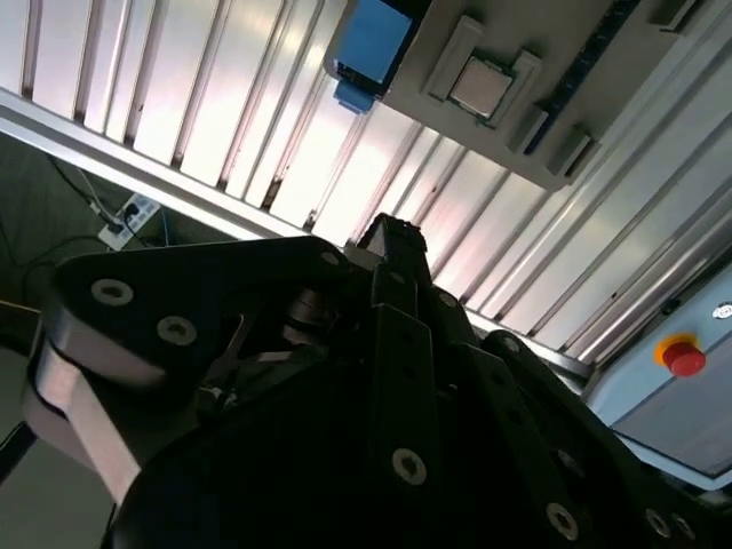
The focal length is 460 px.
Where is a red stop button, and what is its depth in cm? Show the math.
Location: (684, 359)
Edge pixels: (671, 371), (696, 347)
Size in pixels = √((696 − 671)² + (371 − 347)²) = 35 px
True size ≈ 2.8 cm
Distance from the camera = focal length × true size ÷ size in pixels = 460 × 2.8 ÷ 35 = 36.8 cm
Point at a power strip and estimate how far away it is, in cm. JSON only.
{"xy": [116, 240], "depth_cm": 135.9}
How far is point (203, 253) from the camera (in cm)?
9.3
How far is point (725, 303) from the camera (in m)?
0.37
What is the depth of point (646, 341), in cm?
40.3
